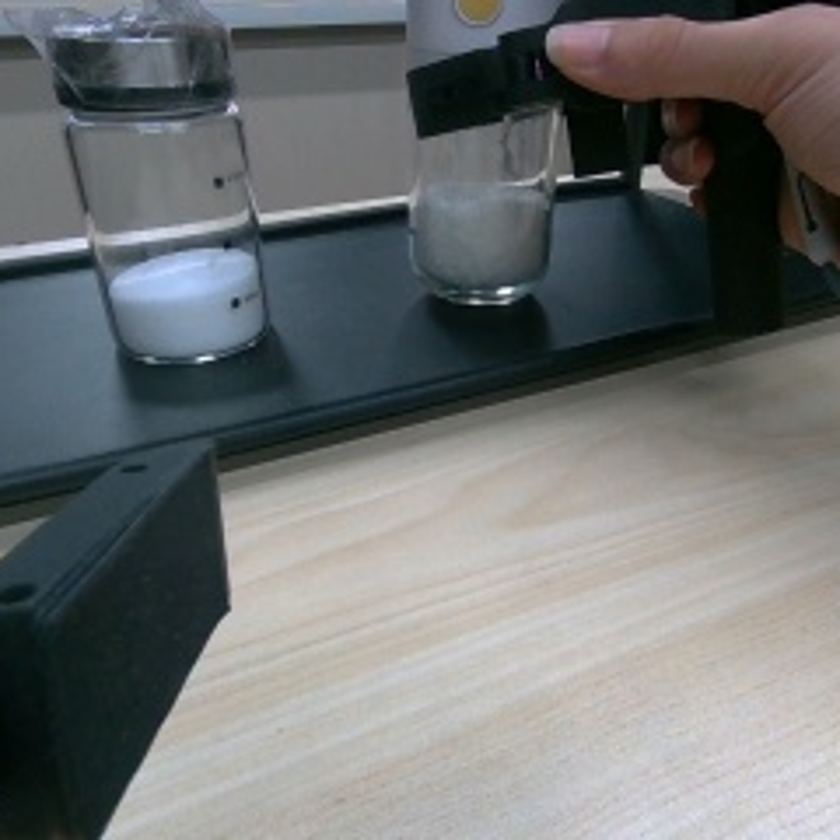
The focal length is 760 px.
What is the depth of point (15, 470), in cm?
20.3
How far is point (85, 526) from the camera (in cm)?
7.5
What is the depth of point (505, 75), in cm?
23.4
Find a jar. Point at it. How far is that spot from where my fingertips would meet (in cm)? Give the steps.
Where the fingertips would meet: at (536, 471), depth ≈ 11.4 cm
Jar: at (145, 85), depth ≈ 22.6 cm
Ahead = object depth - fingertip depth = 22.6 - 11.4 = 11.2 cm
Right of the fingertips ≈ -10.7 cm
Down from the fingertips ≈ -10.8 cm
Straight-line distance = sqrt(ahead^2 + right^2 + down^2) = sqrt(11.2^2 + (-10.7)^2 + (-10.8)^2) = 18.9 cm
